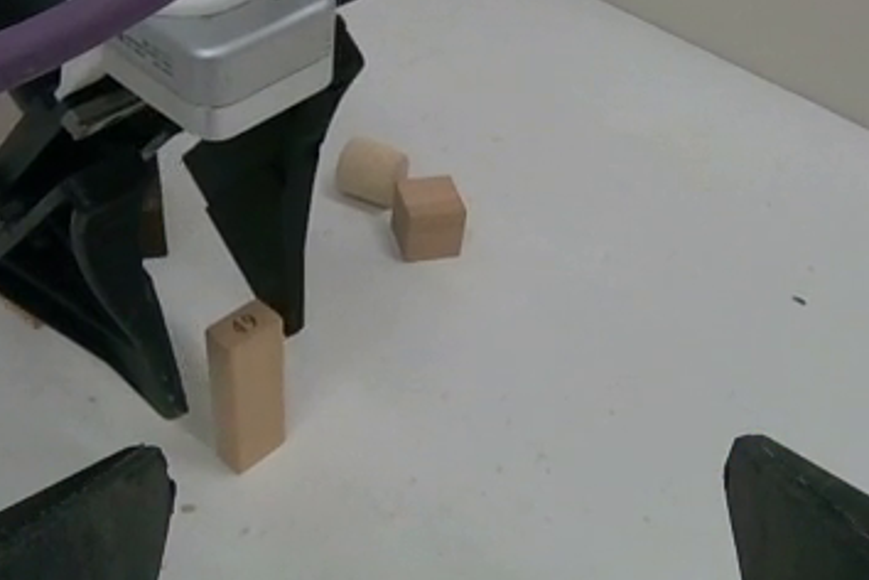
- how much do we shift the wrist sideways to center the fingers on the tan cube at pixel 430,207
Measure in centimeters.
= 1.8 left
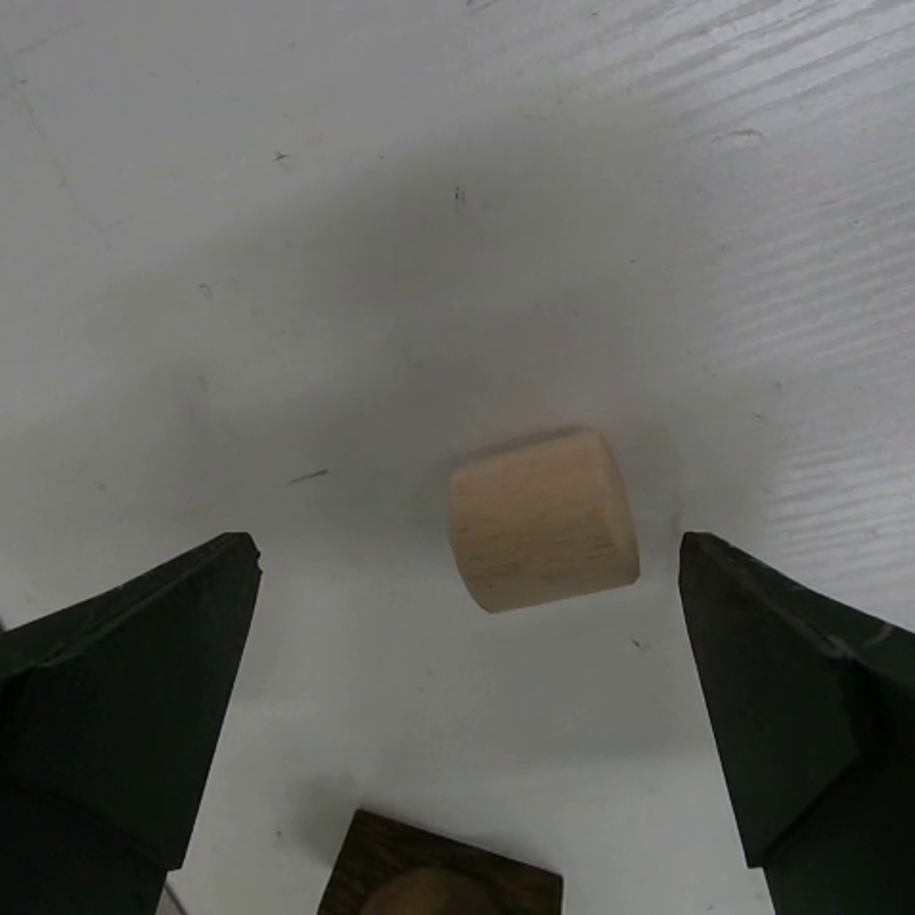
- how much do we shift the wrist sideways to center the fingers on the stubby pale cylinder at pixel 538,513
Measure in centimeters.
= 1.4 right
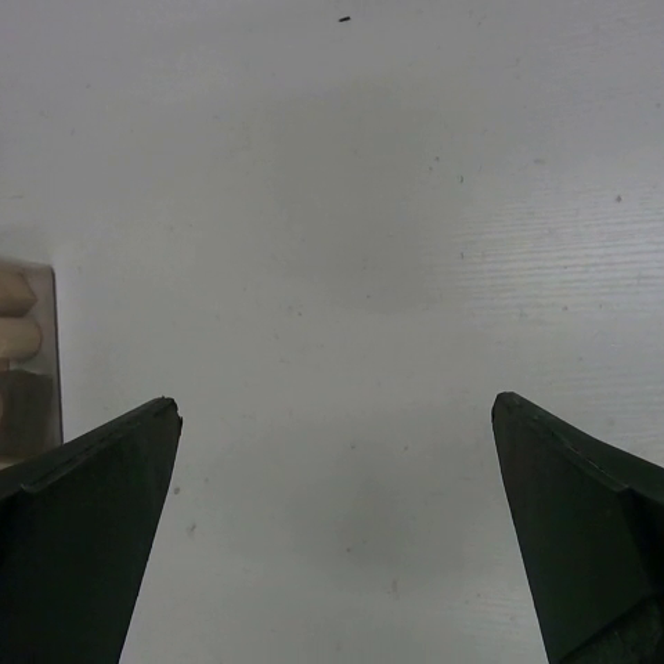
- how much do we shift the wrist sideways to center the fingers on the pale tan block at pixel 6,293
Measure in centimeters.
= 24.1 left
